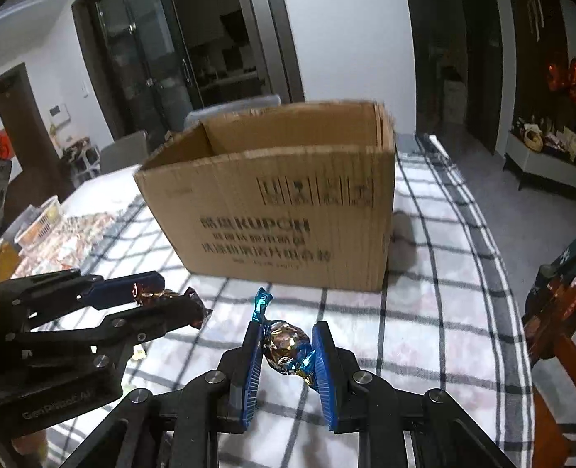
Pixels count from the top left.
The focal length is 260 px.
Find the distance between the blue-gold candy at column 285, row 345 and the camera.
107 millimetres

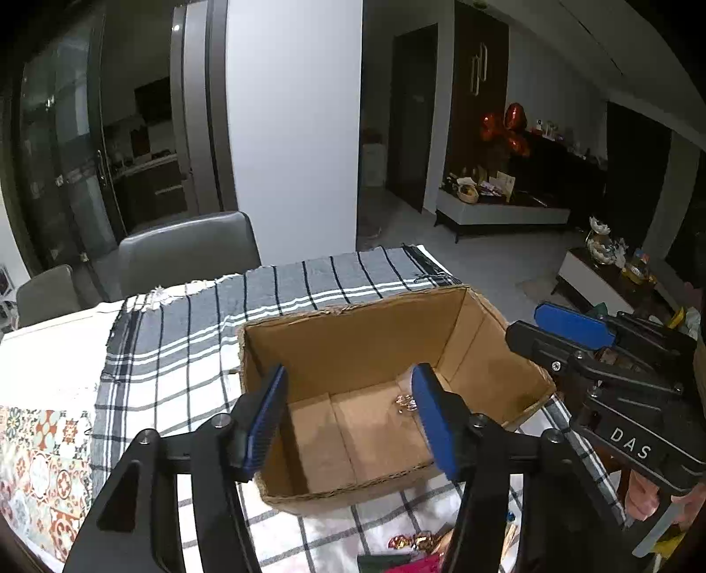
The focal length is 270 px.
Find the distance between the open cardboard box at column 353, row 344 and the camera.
269 millimetres

